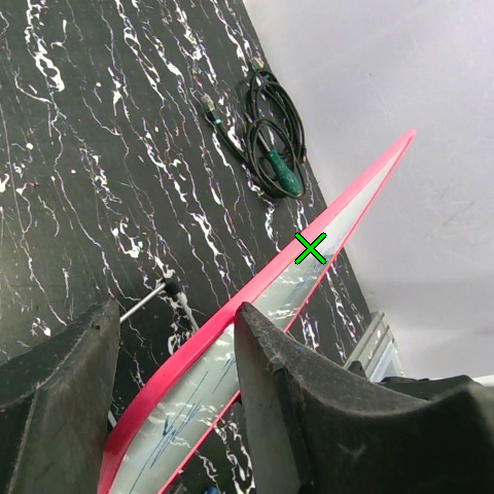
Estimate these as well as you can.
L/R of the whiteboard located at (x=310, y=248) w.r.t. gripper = right
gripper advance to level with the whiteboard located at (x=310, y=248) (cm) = 5.2
